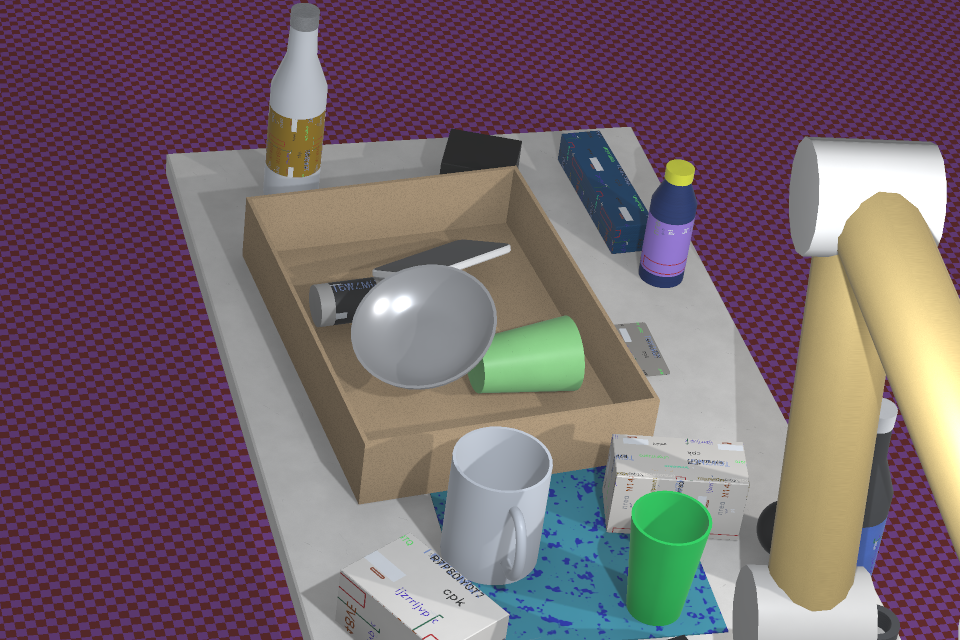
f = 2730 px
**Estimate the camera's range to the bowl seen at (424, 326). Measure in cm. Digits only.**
271

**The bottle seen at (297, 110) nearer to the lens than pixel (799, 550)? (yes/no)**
No

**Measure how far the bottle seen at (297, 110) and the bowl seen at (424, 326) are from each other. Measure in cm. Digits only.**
31

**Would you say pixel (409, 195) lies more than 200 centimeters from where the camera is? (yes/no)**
Yes

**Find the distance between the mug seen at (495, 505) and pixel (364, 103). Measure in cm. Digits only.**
185

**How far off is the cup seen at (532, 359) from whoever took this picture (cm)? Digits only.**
269

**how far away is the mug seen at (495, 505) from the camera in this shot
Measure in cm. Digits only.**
246

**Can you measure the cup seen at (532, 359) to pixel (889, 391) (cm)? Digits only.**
123

